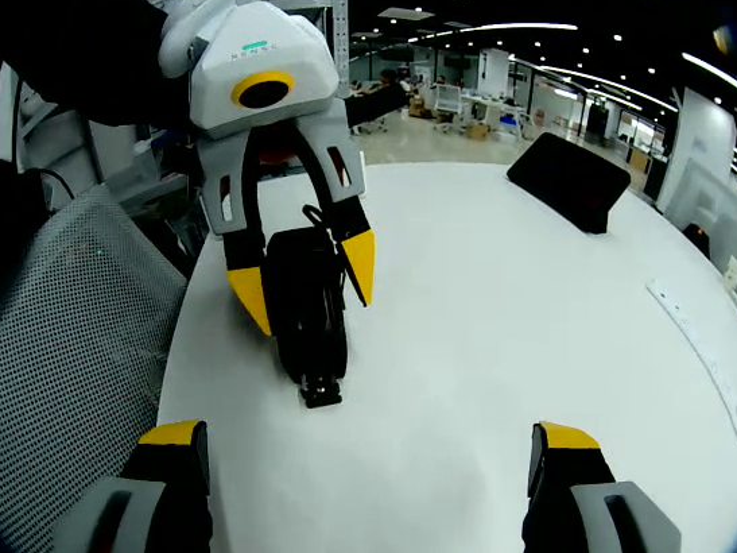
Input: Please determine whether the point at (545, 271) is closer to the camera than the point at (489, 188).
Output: Yes
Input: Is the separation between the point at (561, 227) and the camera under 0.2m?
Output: No
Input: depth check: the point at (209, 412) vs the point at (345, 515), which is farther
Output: The point at (209, 412)
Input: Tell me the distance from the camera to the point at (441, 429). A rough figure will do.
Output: Roughly 0.16m
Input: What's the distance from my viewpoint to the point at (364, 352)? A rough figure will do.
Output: Roughly 0.21m
